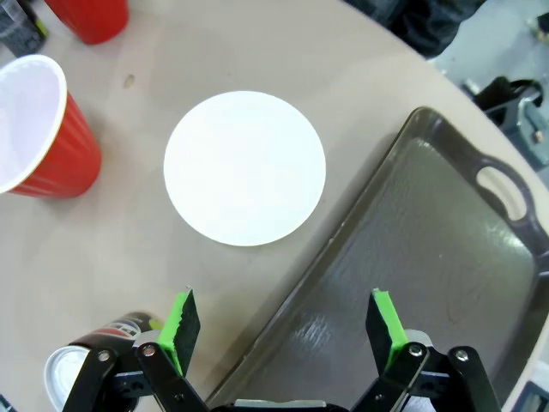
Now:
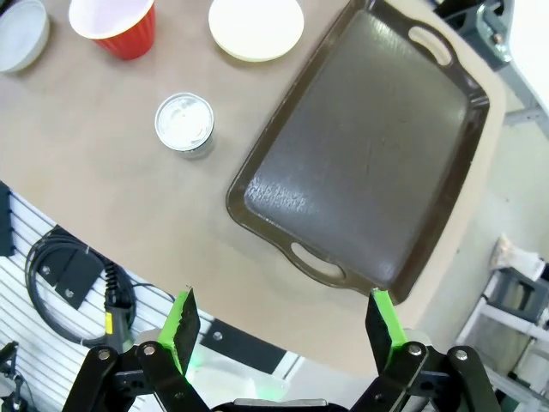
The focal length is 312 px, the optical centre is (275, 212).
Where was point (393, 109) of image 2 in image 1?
[443, 300]
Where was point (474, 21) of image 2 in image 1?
[516, 118]
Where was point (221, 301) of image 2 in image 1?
out of view
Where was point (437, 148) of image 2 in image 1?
[489, 343]
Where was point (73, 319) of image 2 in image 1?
out of view
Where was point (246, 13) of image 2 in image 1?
[229, 149]
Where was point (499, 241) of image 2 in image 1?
hidden
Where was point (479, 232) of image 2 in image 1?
hidden
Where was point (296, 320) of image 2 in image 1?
out of view
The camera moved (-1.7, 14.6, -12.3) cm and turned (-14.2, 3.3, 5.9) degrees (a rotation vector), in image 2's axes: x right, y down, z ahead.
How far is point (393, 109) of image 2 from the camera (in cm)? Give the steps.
Match in image 1: (443, 300)
Lens distortion: too large to triangulate
Depth ≈ 40.2 cm
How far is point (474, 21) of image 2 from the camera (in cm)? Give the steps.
Match in image 1: (516, 118)
Lens distortion: too large to triangulate
Depth ≈ 101.5 cm
